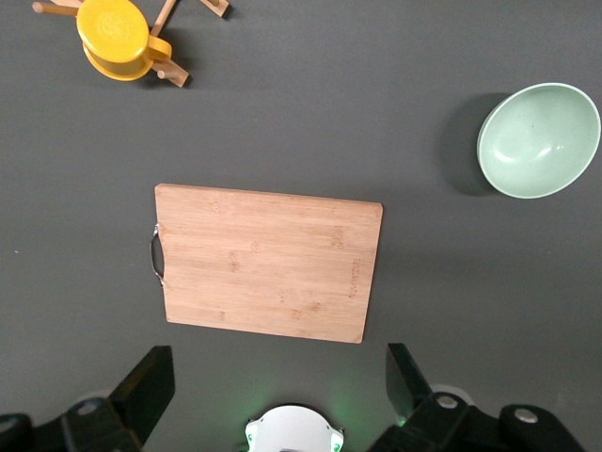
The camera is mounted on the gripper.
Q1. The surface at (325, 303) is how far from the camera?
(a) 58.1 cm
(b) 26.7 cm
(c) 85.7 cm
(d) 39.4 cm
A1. a

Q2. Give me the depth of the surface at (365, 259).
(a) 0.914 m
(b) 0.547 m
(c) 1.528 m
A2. b

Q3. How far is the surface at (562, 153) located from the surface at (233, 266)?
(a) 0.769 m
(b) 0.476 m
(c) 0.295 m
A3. b

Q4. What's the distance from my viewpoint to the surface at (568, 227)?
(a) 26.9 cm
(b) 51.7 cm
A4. b

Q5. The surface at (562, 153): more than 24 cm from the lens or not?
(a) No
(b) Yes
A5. b

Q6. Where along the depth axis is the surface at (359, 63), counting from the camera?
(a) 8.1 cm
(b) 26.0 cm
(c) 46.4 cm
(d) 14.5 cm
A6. c

